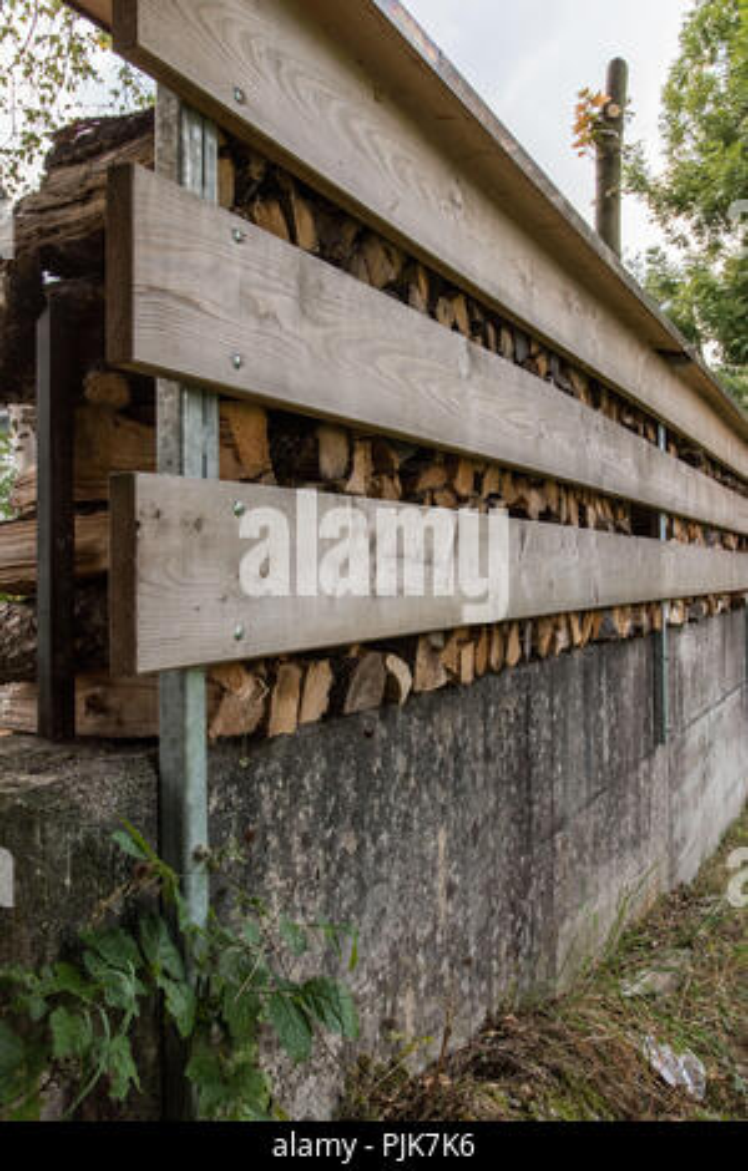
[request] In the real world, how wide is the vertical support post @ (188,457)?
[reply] About 0.06 meters.
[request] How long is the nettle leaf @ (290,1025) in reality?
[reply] About 0.07 meters.
